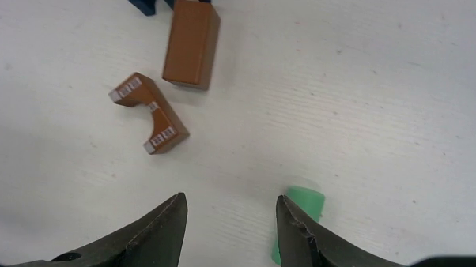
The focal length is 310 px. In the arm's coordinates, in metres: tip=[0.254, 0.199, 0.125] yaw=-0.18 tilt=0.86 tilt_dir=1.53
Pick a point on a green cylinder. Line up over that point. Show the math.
Green cylinder: at (307, 199)
Going straight down, the gripper lands at: (257, 183)
Gap right in the picture ≈ 0.040 m
Gap up in the picture ≈ -0.009 m
Picture right, in the arm's axes = (cos(yaw), sin(yaw)) = (cos(-0.18), sin(-0.18)) = (0.984, -0.179)
Picture up, in the arm's axes = (-sin(yaw), cos(yaw)) = (0.179, 0.984)
Move = gap right · picture right + gap up · picture up = 0.040 · (0.984, -0.179) + (-0.009) · (0.179, 0.984) = (0.038, -0.016) m
New position = tip + move = (0.254, 0.199) + (0.038, -0.016) = (0.292, 0.183) m
Length of the move = √(0.038² + (-0.016)²) = 0.041 m
Already lined up (within 0.02 m)? 0.041 ≥ 0.02, so no
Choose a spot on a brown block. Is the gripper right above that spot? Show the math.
Brown block: at (197, 21)
Going straight down, the gripper lands at: (257, 183)
Gap right in the picture ≈ -0.041 m
Gap up in the picture ≈ 0.122 m
Picture right, in the arm's axes = (cos(yaw), sin(yaw)) = (cos(-0.18), sin(-0.18)) = (0.984, -0.179)
Picture up, in the arm's axes = (-sin(yaw), cos(yaw)) = (0.179, 0.984)
Move = gap right · picture right + gap up · picture up = -0.041 · (0.984, -0.179) + 0.122 · (0.179, 0.984) = (-0.019, 0.127) m
New position = tip + move = (0.254, 0.199) + (-0.019, 0.127) = (0.235, 0.326) m
Length of the move = √((-0.019)² + 0.127²) = 0.128 m
Lined up (within 0.02 m)? 0.128 ≥ 0.02, so no
